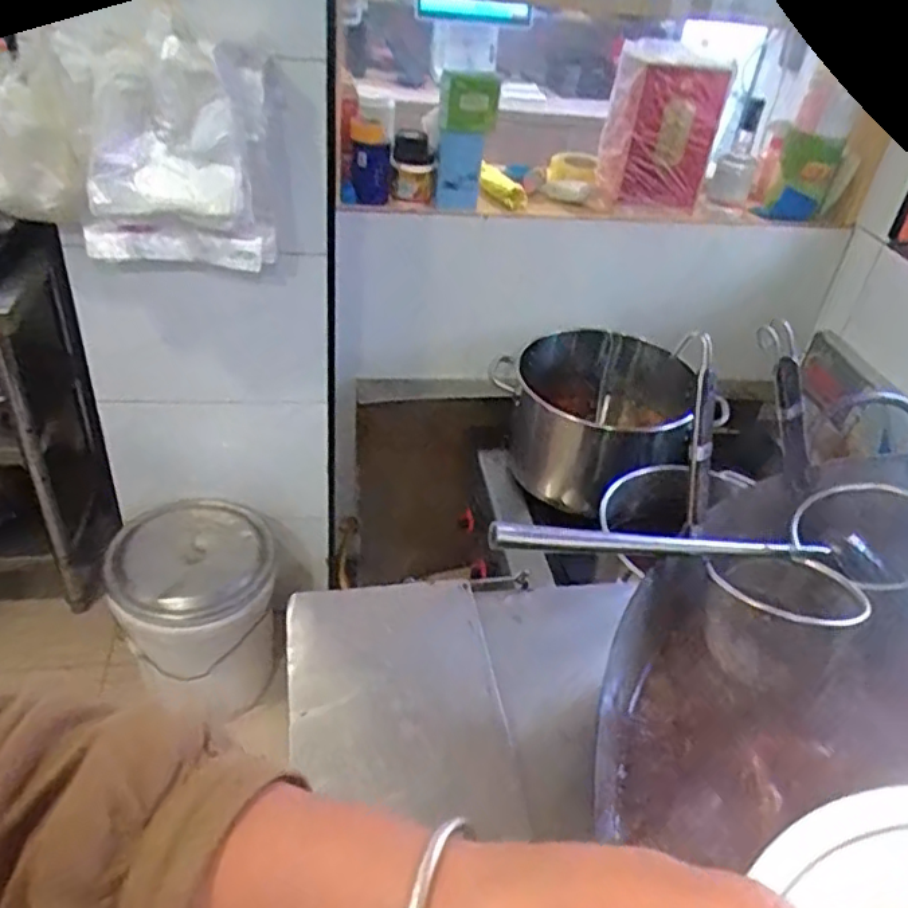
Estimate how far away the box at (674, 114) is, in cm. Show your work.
Edge pixels: (679, 41), (640, 206)
True size ~ 34.9 cm
Size in the image = sqrt((679 - 640)**2 + (206 - 41)**2) = 170 px
Focal length ~ 770 px
Distance = focal length * true size / size in the image = 770 * 34.9 / 170 = 158.1 cm
